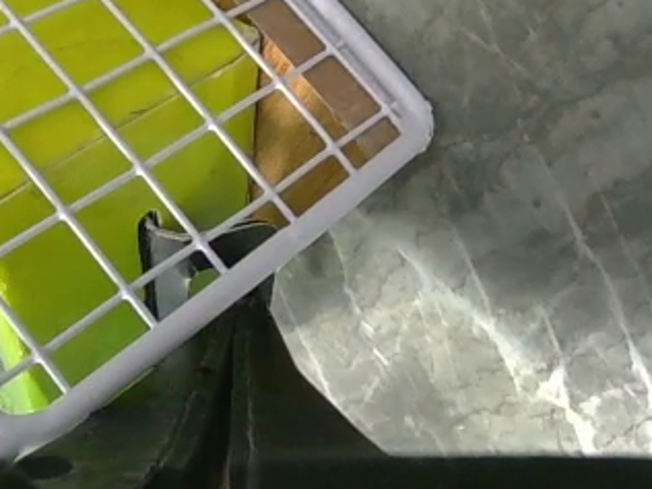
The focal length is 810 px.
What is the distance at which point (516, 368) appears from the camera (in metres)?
0.150

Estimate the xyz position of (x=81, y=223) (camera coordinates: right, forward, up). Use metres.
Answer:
(-0.030, 0.098, 0.003)

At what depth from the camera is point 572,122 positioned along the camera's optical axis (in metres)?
0.114

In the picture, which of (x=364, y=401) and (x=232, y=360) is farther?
(x=364, y=401)

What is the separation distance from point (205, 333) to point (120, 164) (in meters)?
0.029

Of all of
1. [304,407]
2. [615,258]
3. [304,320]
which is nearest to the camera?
[304,407]

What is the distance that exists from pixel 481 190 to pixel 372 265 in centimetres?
3.6

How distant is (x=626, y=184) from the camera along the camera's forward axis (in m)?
0.114

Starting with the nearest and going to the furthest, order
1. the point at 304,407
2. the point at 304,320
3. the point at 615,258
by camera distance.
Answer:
the point at 304,407, the point at 615,258, the point at 304,320

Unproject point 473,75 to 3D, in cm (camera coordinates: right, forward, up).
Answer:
(2.1, 12.0, 2.5)

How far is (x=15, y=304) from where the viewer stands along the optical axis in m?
0.101

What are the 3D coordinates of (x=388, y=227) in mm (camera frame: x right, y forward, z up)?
(11, 152, 3)

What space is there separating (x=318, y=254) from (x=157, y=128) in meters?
0.068

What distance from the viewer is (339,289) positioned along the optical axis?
0.174m

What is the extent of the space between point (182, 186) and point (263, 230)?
13mm

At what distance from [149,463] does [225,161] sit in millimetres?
54

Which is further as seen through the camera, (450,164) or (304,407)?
(450,164)

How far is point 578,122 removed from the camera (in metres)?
0.113

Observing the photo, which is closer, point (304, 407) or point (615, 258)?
point (304, 407)

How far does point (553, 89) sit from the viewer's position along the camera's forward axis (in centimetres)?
11.3

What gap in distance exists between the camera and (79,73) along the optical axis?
0.357ft

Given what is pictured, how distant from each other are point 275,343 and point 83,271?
3.0 cm

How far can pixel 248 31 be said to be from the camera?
120 mm
